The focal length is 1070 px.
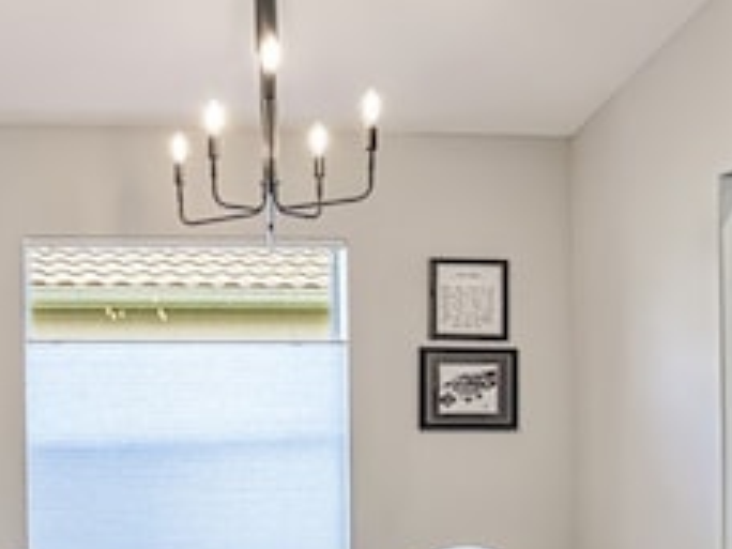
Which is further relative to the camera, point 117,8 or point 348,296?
point 348,296

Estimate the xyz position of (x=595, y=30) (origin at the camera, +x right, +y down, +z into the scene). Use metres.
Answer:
(0.81, -0.87, 4.18)

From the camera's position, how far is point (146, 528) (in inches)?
169

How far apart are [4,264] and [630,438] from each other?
8.55 feet

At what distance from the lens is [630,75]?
14.7 ft

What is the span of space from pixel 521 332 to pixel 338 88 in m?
1.34

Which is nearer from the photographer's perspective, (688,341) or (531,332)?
(688,341)

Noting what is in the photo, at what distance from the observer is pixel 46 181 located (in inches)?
170

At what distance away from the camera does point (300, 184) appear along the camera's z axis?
14.8ft

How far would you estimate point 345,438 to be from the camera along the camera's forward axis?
452 cm

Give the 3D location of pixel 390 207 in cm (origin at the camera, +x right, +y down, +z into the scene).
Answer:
(9, -28, 469)

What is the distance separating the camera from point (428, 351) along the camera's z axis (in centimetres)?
465

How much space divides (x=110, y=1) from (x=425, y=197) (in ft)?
5.42

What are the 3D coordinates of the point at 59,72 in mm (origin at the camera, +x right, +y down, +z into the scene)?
(-1152, -750, 3996)

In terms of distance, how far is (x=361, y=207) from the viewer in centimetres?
466

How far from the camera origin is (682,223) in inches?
162

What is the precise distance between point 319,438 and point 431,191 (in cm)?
117

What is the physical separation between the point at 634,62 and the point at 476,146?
746 mm

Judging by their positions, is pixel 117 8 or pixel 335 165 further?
pixel 335 165

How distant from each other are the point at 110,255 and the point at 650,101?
7.20 ft

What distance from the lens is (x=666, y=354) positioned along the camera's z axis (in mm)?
4183
